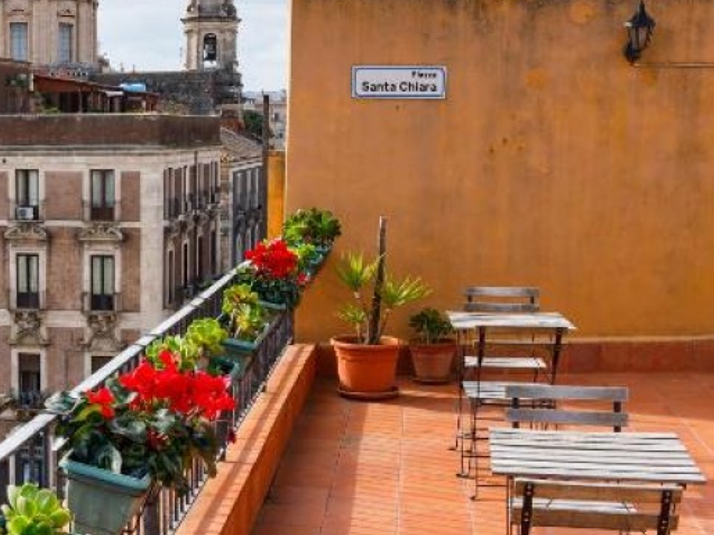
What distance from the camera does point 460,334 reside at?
865cm

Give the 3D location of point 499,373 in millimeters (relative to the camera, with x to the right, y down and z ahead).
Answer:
(1019, 757, 8636)

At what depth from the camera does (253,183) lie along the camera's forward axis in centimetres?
4696

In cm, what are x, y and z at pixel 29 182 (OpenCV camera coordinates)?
(-845, -220, 3087)

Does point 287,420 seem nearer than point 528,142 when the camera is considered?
Yes

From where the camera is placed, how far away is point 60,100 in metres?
37.5

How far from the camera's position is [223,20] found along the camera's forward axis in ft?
212

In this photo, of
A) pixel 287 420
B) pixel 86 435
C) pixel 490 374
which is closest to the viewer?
pixel 86 435

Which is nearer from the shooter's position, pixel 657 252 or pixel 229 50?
pixel 657 252

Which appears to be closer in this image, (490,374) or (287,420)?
(287,420)

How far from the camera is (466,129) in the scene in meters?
9.03

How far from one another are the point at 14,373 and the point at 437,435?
25939 millimetres

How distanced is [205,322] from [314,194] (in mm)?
4453

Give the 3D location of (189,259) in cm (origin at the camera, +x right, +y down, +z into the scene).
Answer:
(-489, -22, 3497)

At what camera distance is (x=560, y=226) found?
9119mm

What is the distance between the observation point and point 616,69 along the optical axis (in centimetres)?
901

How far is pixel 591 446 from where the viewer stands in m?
4.58

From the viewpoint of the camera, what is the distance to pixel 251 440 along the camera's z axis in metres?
5.60

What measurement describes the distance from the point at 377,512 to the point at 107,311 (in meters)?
26.2

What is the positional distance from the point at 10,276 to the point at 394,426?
2552 cm

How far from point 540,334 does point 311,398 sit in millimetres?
2058

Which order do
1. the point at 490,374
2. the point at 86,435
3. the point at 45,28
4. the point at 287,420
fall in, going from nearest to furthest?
the point at 86,435
the point at 287,420
the point at 490,374
the point at 45,28

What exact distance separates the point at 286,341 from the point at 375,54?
223cm
